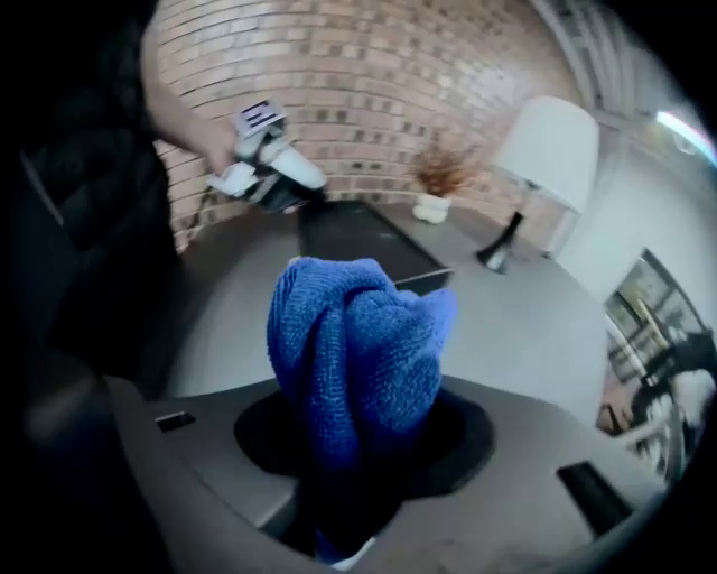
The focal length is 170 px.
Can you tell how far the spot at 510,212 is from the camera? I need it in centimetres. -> The spot at 510,212 sits about 103 centimetres away.
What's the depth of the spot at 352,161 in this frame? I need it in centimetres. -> The spot at 352,161 sits about 57 centimetres away.
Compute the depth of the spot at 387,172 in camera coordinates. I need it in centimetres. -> I'd say 63 centimetres.
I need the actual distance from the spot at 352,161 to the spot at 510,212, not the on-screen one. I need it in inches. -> The distance is about 53 inches.
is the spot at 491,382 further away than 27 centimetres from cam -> nope
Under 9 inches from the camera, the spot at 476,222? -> nope
